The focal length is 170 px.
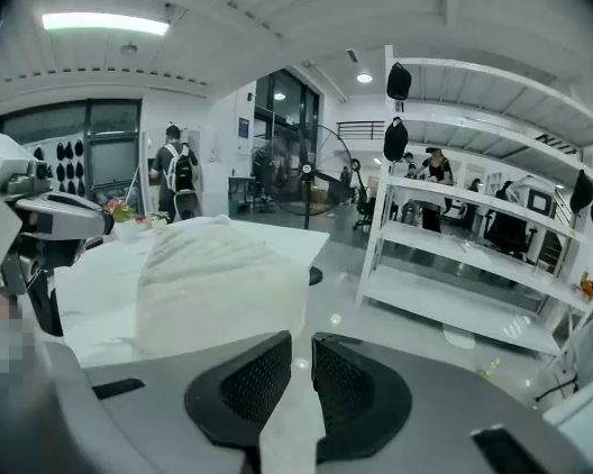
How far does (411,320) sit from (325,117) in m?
7.293

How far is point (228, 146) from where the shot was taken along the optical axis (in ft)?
10.850

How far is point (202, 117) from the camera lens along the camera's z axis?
2681 millimetres

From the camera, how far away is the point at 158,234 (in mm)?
555

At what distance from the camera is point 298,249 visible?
47.5cm

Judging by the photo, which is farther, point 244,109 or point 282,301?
point 244,109

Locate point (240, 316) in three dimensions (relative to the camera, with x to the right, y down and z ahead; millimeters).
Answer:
(-82, 114, 225)

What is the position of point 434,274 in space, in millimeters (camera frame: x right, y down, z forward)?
(1355, 351, 1361)

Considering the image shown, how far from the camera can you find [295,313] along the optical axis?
265 millimetres

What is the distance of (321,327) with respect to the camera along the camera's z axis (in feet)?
3.572

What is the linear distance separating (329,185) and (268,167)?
552 millimetres

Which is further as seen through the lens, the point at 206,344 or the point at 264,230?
the point at 264,230

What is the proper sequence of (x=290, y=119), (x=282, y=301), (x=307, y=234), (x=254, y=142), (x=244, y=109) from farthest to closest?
1. (x=290, y=119)
2. (x=254, y=142)
3. (x=244, y=109)
4. (x=307, y=234)
5. (x=282, y=301)

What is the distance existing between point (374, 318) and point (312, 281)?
0.677m

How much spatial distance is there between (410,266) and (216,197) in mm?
3181

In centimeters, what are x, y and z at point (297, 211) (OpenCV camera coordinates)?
(0.5, -22.7, 151.3)

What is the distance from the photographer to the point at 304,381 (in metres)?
0.722

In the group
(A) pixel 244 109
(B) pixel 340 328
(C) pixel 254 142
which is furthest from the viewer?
(C) pixel 254 142

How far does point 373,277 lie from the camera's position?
1414 mm

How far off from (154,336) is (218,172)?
328.9cm

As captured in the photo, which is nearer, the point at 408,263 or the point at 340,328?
the point at 340,328

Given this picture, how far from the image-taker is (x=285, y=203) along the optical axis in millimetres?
1486

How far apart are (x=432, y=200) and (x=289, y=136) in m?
1.860
